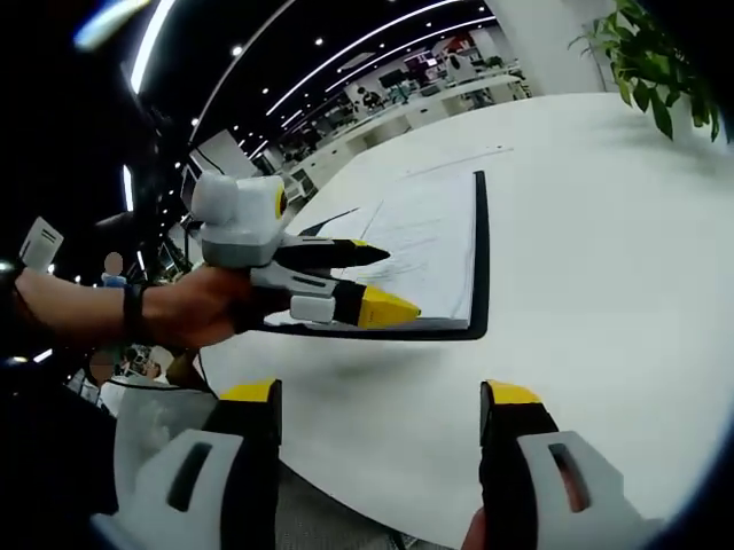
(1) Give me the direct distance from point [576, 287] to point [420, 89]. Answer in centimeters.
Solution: Approximately 407.0 cm.
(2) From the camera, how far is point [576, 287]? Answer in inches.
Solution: That's 6.1 in.
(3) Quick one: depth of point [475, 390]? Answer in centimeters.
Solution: The camera is 15.4 cm from point [475, 390].
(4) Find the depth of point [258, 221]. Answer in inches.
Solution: Approximately 6.3 in.
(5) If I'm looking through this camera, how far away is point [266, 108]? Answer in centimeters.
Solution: About 408.5 cm.
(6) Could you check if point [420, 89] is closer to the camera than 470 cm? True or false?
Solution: True
